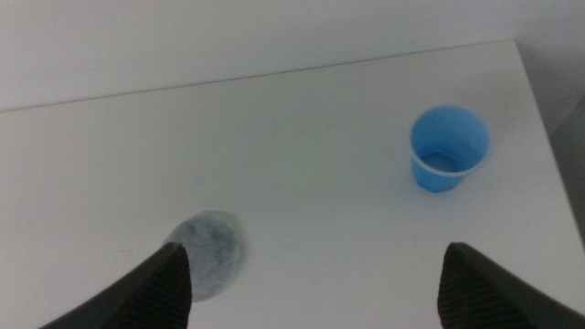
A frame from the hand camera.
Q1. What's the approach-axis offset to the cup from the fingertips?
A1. Close to 287 millimeters.

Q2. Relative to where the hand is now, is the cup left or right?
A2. The cup? right.

